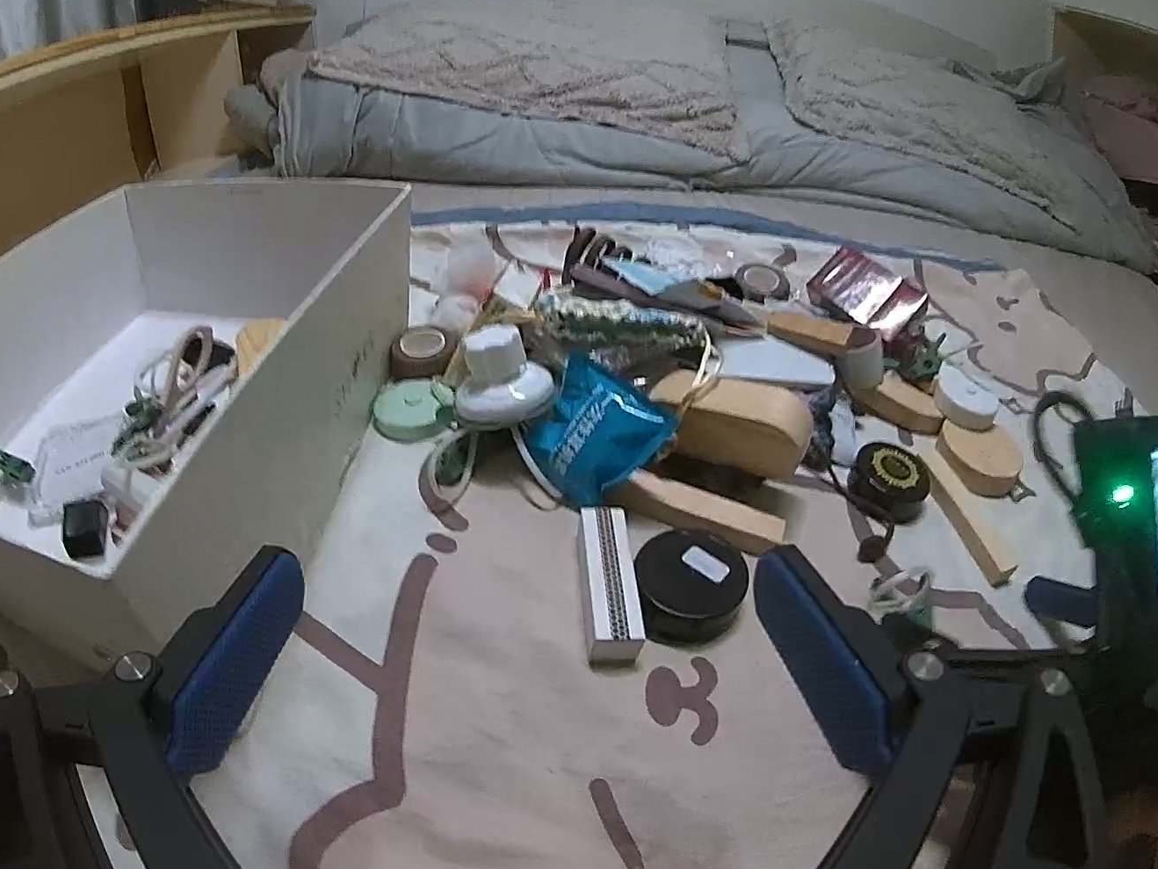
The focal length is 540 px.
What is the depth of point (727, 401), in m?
0.24
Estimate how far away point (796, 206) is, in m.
0.70
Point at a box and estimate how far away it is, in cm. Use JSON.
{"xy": [145, 253], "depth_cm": 36.4}
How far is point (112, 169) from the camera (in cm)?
74.3
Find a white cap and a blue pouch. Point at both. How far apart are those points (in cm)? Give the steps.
White cap: pixel (496, 360), depth ≈ 25.6 cm
Blue pouch: pixel (604, 427), depth ≈ 24.0 cm
Difference across the image ≈ 5.8 cm
Depth difference = 25.6 − 24.0 = 1.6 cm
Straight-line distance = √(difference across the image² + depth difference²) = √(5.8² + 1.6²) = 6.0 cm
